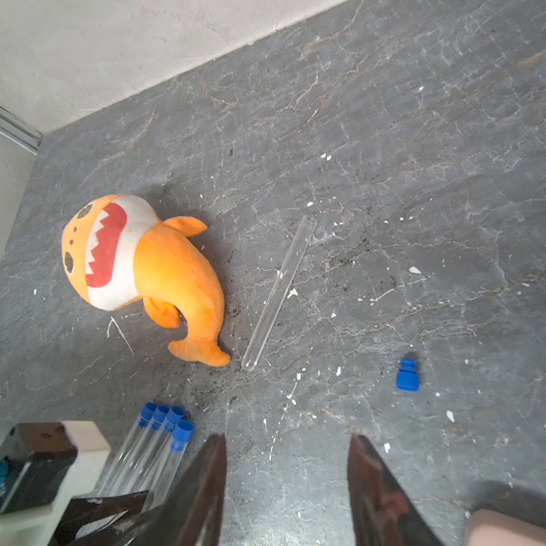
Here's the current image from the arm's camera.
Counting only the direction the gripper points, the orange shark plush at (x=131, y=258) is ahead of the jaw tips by 8 in.
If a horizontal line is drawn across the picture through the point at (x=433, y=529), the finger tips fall above it.
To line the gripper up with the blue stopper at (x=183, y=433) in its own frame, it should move 4 in to the left and 7 in down.
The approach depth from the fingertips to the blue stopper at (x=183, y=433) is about 5 in.
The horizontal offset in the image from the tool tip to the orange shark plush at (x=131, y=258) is 6 in to the left.
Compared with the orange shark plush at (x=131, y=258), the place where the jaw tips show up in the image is lower.
